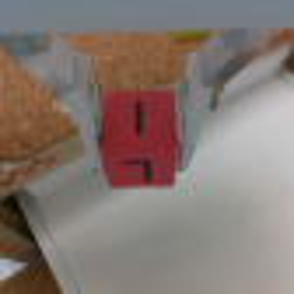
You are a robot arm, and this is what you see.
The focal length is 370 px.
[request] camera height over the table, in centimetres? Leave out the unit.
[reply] 34.7
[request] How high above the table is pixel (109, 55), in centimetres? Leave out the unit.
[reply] 11.7
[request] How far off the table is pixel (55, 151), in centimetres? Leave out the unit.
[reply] 10.7
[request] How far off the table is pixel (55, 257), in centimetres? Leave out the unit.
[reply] 0.0
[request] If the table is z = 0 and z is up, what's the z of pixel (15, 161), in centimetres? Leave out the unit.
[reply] 11.6
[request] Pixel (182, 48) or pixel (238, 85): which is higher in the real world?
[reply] pixel (182, 48)
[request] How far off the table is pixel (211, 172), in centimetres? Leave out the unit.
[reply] 0.0
